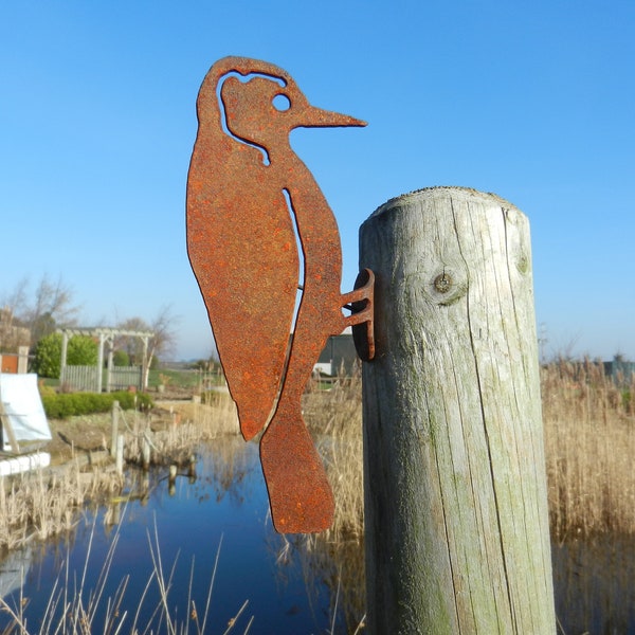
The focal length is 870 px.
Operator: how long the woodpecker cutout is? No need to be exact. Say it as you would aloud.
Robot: Twenty-seven centimetres
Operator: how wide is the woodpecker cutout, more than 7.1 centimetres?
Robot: Yes
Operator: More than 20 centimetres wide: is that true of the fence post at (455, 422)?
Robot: No
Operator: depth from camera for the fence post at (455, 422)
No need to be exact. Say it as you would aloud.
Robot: Forty-eight centimetres
